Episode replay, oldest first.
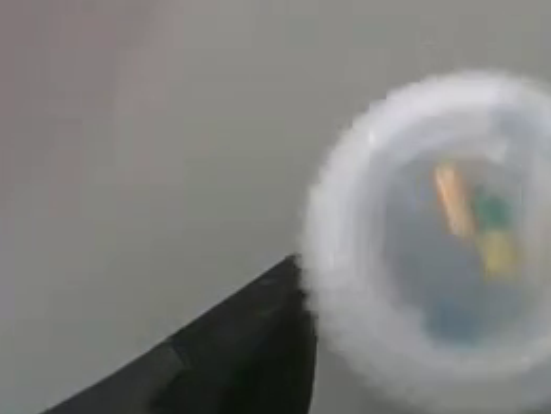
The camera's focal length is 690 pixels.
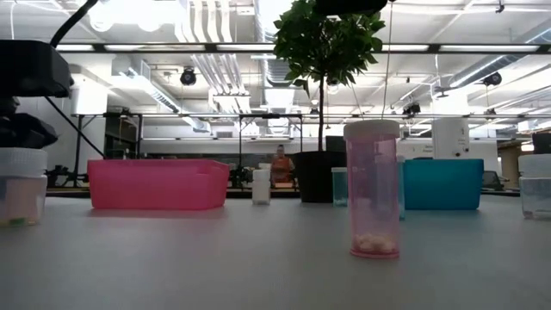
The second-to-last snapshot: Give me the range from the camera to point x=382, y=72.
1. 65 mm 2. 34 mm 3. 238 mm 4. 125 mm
4
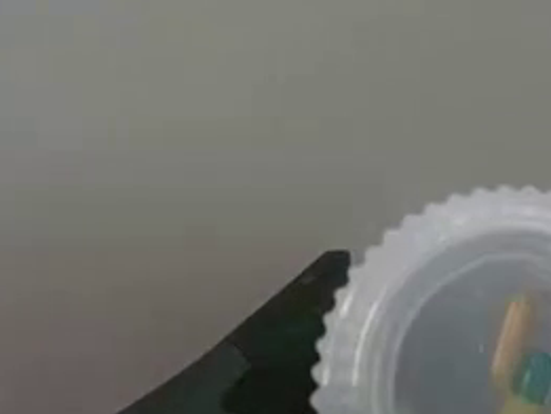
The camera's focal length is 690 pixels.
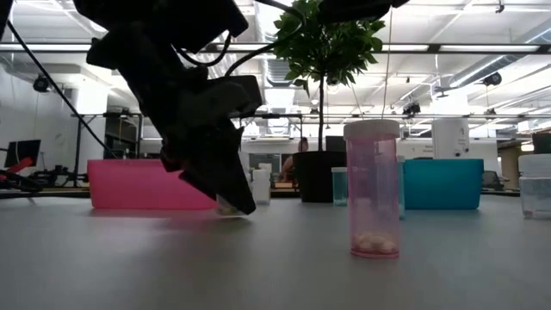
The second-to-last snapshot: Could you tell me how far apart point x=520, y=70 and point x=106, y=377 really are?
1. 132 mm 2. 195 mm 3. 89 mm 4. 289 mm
3
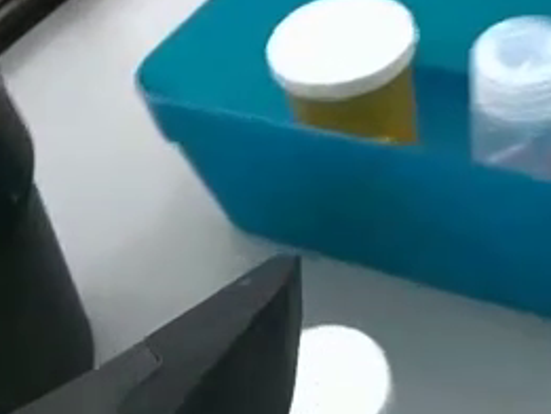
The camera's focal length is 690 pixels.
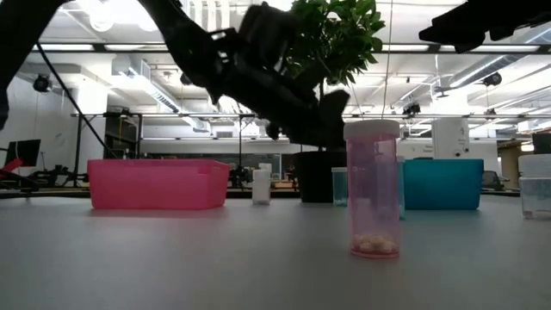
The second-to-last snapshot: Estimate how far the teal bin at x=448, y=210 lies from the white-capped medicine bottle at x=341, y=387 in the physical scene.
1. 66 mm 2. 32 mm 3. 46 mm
1
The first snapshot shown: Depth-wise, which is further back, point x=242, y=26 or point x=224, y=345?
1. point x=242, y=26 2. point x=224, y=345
1
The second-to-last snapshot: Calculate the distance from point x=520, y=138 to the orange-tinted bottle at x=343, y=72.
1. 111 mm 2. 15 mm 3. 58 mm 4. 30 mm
3
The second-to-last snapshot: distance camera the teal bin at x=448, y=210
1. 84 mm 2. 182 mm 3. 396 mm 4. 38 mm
2
